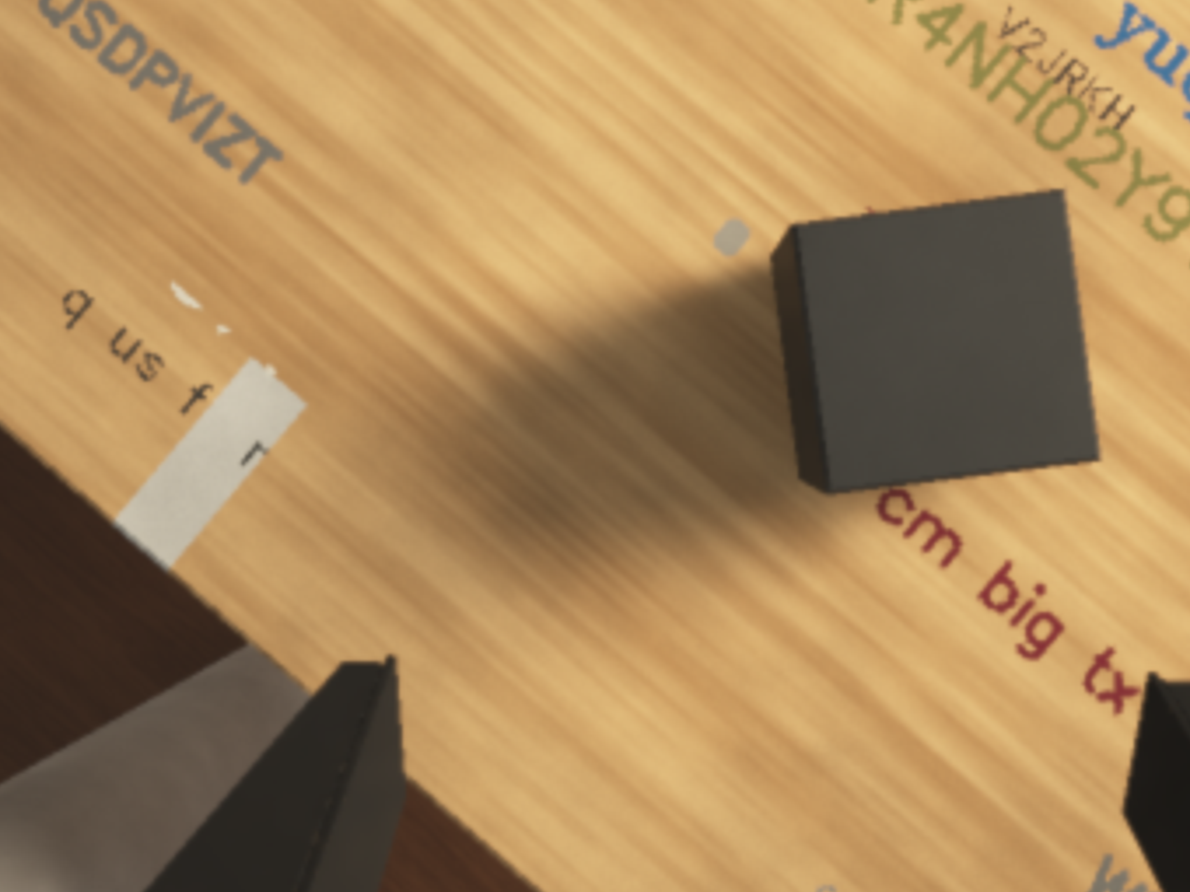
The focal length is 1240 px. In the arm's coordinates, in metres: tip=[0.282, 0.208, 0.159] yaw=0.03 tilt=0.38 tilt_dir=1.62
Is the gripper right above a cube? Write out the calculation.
Cube: at (936, 344)
Going straight down, the gripper lands at: (707, 529)
Error right in the picture ≈ 0.043 m
Error up in the picture ≈ 0.043 m
Picture right, in the arm's axes = (cos(yaw), sin(yaw)) = (cos(0.03), sin(0.03)) = (1.000, 0.030)
Picture up, in the arm's axes = (-sin(yaw), cos(yaw)) = (-0.030, 1.000)
Move = error right × picture right + error up × picture up = 0.043 × (1.000, 0.030) + 0.043 × (-0.030, 1.000) = (0.042, 0.044) m
New position = tip + move = (0.282, 0.208) + (0.042, 0.044) = (0.324, 0.252) m
Length of the move = √(0.042² + 0.044²) = 0.061 m
Lined up (within 0.02 m)? 0.061 ≥ 0.02, so no
